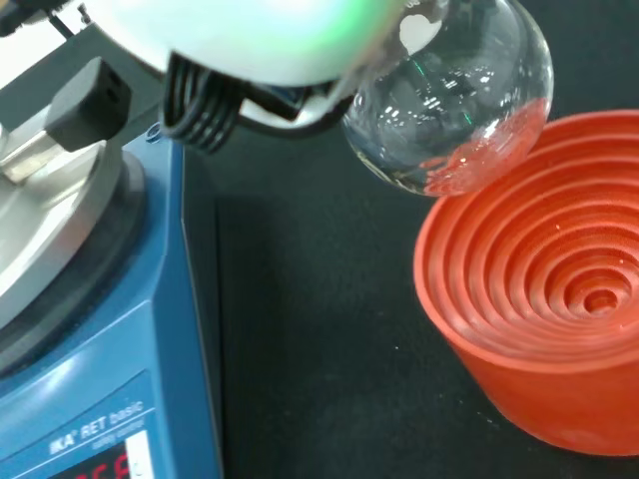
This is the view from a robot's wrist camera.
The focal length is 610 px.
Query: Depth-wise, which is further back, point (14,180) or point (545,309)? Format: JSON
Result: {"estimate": "point (14,180)"}
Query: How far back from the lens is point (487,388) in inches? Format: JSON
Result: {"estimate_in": 7.3}
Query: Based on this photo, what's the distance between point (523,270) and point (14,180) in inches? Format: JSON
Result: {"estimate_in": 8.3}
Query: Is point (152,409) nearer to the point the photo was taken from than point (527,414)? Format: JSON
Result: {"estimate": false}
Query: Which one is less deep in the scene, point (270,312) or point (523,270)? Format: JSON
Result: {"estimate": "point (523,270)"}
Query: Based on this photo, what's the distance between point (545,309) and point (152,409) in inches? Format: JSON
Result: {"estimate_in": 5.3}
